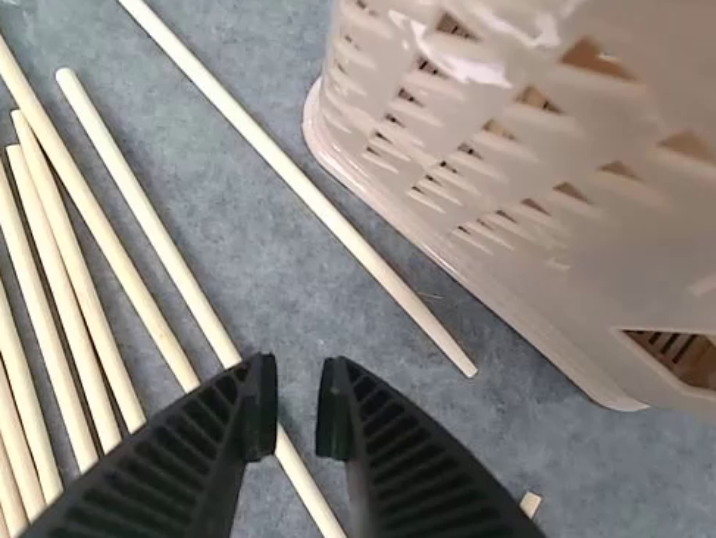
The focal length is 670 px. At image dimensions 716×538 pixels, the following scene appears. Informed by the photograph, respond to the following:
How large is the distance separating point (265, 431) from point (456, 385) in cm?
10.1

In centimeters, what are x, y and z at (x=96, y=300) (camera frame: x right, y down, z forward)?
(-7.8, 0.9, 19.5)

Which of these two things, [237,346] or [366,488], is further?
[237,346]

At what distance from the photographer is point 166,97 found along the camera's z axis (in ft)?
0.671

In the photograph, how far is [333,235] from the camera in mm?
208

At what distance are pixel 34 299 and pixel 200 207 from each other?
0.056 meters

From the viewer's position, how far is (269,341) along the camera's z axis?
0.204m

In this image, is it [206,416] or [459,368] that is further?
[459,368]

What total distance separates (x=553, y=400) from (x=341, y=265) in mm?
78

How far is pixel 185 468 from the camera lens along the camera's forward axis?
9.8 cm

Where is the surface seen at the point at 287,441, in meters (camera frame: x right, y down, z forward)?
(-0.021, 0.052, 0.201)

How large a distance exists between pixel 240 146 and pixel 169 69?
0.033 m

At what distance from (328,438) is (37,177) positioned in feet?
0.428

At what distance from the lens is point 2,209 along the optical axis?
0.193 meters

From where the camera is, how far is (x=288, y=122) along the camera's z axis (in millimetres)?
208

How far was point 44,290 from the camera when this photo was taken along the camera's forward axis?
195 millimetres

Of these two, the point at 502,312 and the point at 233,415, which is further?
the point at 502,312

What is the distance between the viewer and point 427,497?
9.5 centimetres

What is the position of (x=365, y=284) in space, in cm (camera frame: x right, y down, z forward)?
(0.2, 0.5, 20.8)

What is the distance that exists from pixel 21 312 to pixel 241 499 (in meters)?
0.086

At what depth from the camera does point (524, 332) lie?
0.688 feet
